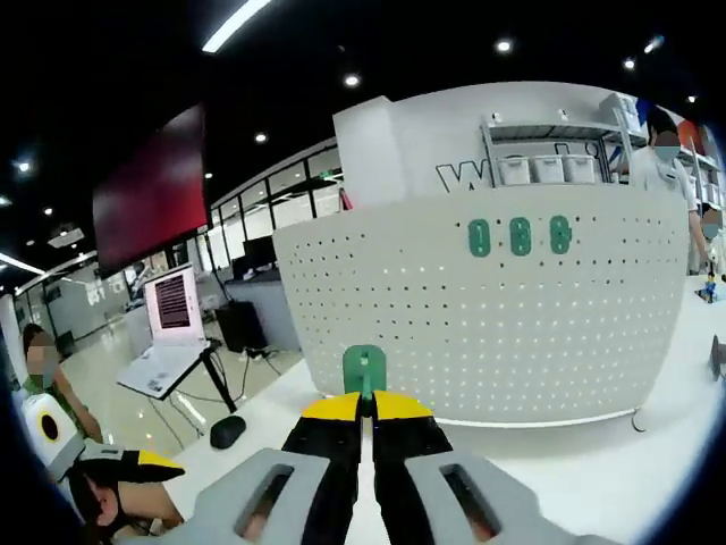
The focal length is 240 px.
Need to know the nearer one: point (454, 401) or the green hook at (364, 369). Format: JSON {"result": "green hook at (364, 369)"}
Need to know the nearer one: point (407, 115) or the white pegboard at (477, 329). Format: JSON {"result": "white pegboard at (477, 329)"}
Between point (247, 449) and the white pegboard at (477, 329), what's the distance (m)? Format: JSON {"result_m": 0.463}
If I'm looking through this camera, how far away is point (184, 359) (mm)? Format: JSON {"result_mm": 502}
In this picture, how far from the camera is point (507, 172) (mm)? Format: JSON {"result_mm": 1612}
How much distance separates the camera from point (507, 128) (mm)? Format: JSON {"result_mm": 1523}
